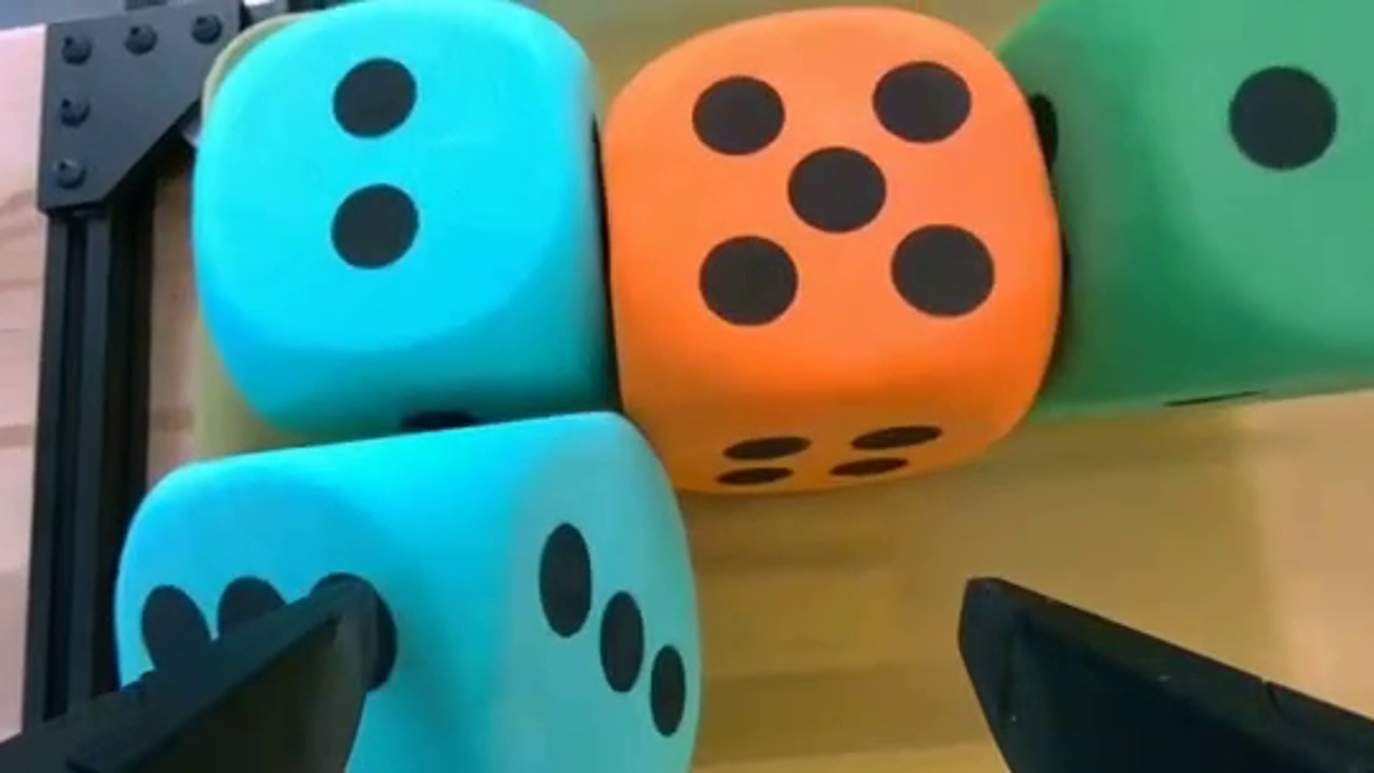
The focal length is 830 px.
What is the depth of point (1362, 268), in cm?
12.4
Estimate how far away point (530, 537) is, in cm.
12.6
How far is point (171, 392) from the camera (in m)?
0.238
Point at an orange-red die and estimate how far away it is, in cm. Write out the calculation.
Location: (833, 242)
Endpoints: (608, 267), (1060, 229)
Size in the image = sqrt((1060 - 608)^2 + (267 - 229)^2) = 454 px
Actual size ≈ 7.8 cm
Distance = focal length * actual size / size in the image = 830 * 7.8 / 454 = 14.3 cm
